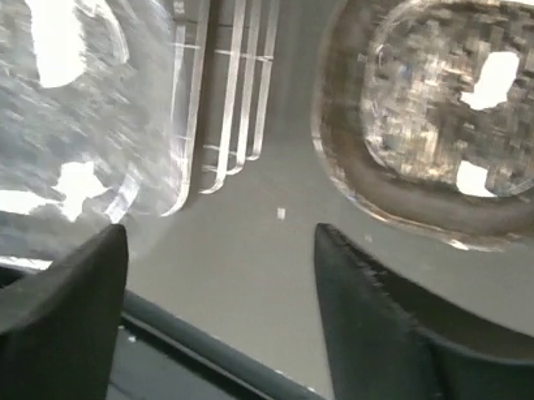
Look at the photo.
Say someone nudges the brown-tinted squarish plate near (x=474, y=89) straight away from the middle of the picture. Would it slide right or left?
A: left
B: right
B: right

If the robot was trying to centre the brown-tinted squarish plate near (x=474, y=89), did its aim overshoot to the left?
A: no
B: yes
B: yes

